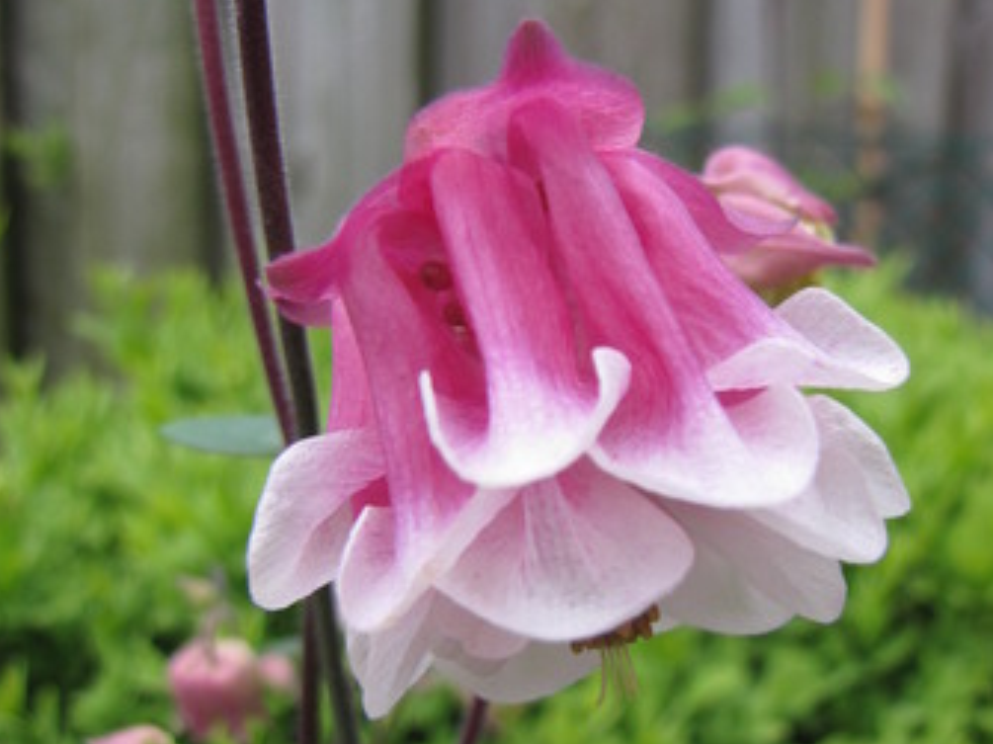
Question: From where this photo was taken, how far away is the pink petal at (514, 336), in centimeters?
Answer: Looks like 21.0 centimeters.

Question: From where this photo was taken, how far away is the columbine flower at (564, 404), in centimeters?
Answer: Looks like 20.5 centimeters.

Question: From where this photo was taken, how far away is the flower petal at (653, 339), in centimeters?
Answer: Looks like 21.2 centimeters.

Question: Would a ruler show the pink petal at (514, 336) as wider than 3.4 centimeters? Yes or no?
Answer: no

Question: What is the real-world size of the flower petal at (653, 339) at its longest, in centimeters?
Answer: 3.9 centimeters, roughly.

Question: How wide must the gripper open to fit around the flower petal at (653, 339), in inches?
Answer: I'd say 0.8 inches.

